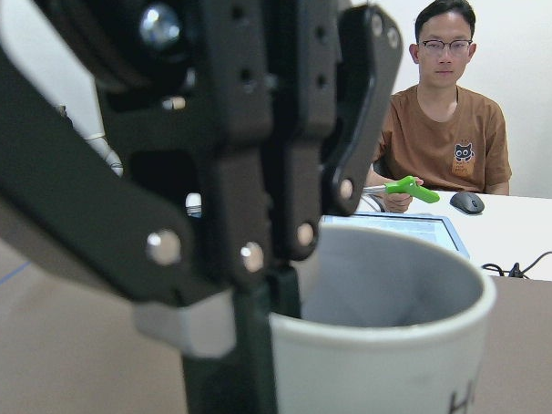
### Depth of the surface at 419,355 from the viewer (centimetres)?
Approximately 10.7 centimetres

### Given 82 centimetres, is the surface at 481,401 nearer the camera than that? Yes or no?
Yes

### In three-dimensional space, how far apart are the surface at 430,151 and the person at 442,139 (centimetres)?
Approximately 5.4 centimetres

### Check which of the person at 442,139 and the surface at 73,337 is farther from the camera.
The person at 442,139

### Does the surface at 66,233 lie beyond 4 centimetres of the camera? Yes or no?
Yes

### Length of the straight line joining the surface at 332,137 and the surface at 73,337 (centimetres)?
Approximately 47.8 centimetres

